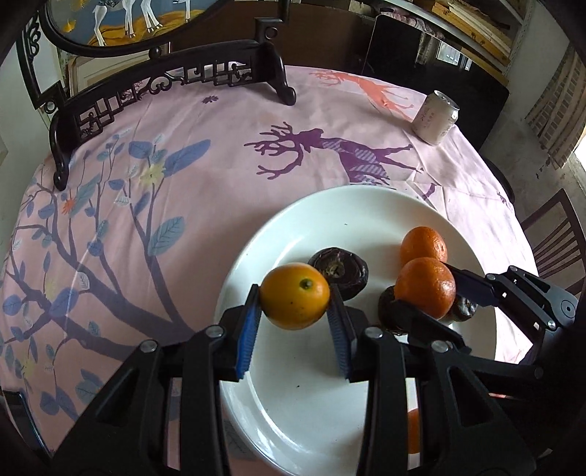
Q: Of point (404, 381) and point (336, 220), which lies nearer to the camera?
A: Looks like point (404, 381).
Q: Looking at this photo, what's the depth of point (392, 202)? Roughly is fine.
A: 19 cm.
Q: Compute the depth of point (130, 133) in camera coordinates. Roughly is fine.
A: Roughly 23 cm.
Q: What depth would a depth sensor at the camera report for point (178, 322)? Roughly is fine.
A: It's 14 cm away.
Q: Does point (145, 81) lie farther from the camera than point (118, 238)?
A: Yes
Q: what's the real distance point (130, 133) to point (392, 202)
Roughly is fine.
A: Looks like 34 cm.
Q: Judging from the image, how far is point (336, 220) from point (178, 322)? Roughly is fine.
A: Best guess: 15 cm.
